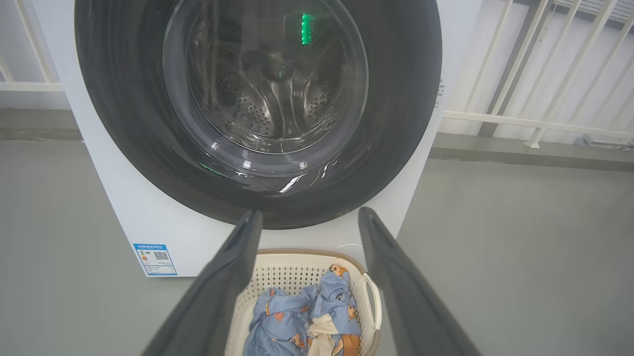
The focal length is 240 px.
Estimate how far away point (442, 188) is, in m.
1.06
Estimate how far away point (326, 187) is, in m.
0.43
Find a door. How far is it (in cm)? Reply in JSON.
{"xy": [396, 149], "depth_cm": 39.1}
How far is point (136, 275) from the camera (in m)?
0.58
